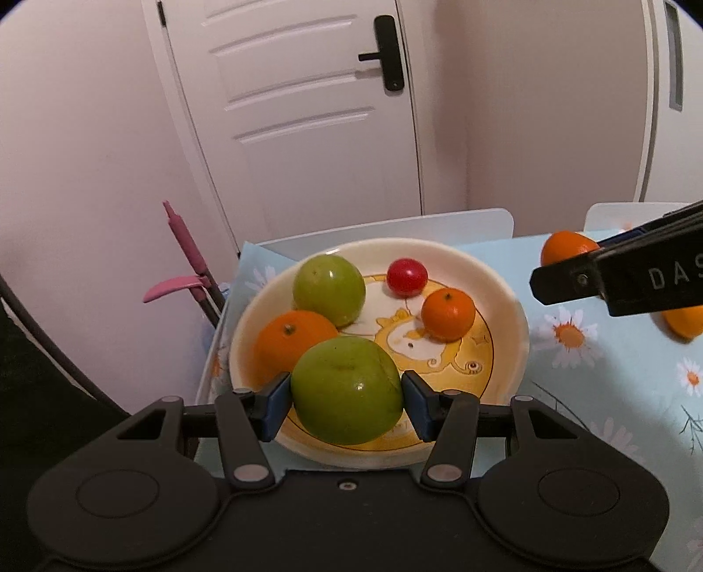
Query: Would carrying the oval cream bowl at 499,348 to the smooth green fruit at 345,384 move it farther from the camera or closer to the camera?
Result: closer
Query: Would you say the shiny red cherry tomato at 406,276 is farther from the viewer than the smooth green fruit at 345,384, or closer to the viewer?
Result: farther
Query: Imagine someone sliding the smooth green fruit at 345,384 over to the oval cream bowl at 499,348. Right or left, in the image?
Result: right
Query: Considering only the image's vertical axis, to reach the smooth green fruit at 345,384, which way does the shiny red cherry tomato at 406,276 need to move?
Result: down
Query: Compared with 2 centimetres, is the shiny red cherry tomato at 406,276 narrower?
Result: no
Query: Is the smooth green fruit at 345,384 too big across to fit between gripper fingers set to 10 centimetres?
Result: no
